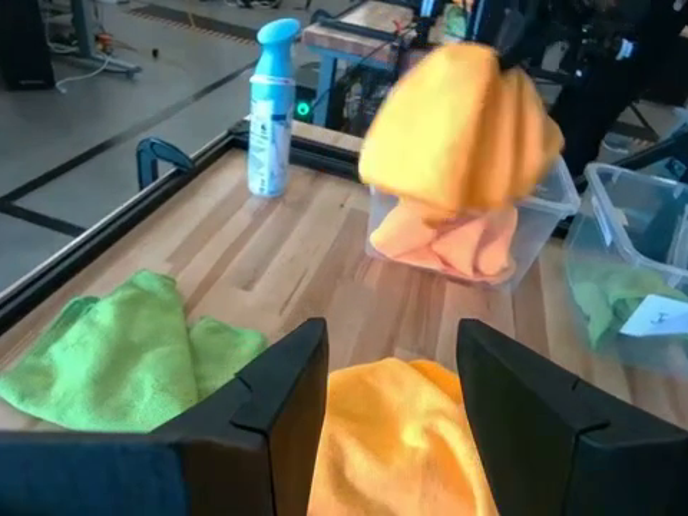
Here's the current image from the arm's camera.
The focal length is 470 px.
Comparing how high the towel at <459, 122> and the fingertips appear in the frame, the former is higher.
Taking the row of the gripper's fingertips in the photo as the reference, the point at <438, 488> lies below it.
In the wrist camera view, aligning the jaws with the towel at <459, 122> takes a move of 3 inches right and 1 inch up.
